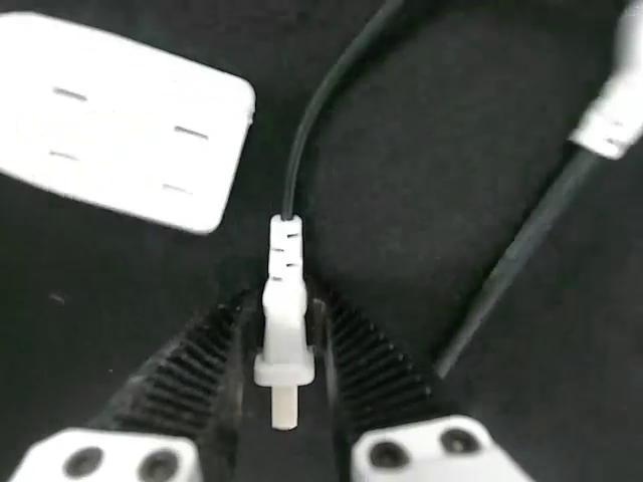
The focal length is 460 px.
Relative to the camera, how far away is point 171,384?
0.297 ft

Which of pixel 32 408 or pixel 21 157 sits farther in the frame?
pixel 32 408

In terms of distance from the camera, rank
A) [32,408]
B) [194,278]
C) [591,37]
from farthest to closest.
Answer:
[32,408], [194,278], [591,37]

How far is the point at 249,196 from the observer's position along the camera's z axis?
4.64 inches

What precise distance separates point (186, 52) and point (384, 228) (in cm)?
6.3

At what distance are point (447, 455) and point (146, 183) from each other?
0.297 feet

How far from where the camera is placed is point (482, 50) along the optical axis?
0.103m

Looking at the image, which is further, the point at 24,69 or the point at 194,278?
the point at 194,278

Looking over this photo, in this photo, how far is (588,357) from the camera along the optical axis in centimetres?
13.2

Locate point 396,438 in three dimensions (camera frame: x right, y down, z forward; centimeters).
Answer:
(1.3, 3.4, 7.5)

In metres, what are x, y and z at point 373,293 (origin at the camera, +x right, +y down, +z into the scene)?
(0.016, 0.017, 0.127)

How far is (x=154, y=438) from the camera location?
0.077 m

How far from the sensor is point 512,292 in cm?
12.5

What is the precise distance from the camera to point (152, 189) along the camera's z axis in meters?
0.116

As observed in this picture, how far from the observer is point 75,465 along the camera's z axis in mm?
73

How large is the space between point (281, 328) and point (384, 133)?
5.5cm

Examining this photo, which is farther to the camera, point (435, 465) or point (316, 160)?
point (316, 160)

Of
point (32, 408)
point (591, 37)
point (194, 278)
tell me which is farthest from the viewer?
point (32, 408)

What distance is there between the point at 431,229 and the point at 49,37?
0.101m

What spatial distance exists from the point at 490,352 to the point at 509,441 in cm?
3.7

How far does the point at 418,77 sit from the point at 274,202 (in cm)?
4.6

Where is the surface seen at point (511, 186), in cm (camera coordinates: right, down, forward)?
(4.9, -1.2, 11.3)

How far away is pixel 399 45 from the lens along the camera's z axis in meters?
0.103
